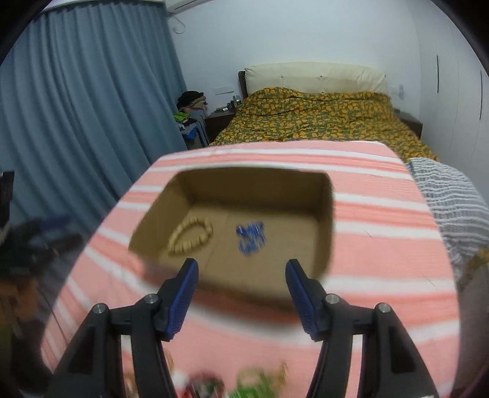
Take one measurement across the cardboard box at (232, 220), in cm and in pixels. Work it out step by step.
Physical size ≈ 19.5 cm
Edges: (225, 293), (238, 167)
Size in pixels = √((238 − 225)² + (293 − 167)²) = 127 px
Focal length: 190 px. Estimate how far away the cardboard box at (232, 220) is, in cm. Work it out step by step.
Distance = focal length × physical size / size in pixels = 190 × 19.5 / 127 = 29.2 cm
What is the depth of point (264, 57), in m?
1.433
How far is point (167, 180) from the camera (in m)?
0.524
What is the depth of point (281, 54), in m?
1.358
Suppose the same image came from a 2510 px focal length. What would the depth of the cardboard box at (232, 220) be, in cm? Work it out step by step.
Distance = focal length × physical size / size in pixels = 2510 × 19.5 / 127 = 385.4 cm
